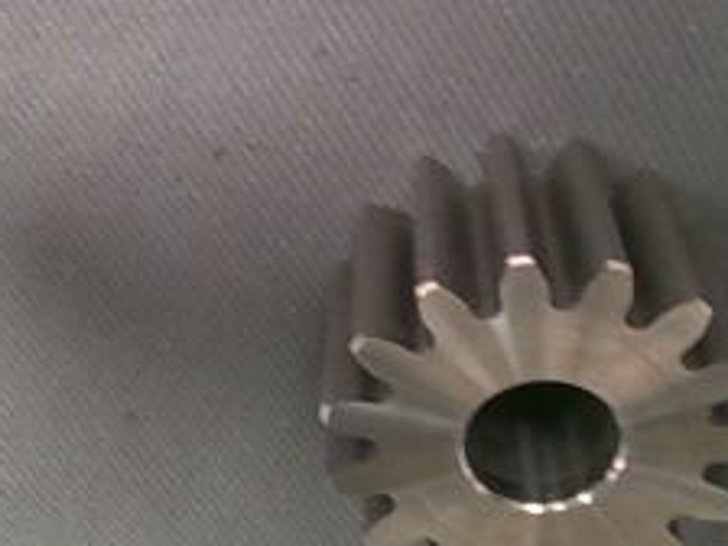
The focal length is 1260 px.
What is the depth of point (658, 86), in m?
0.129
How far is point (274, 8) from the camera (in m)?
0.128
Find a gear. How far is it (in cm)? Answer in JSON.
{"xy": [531, 433], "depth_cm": 12.6}
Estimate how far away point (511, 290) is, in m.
0.111
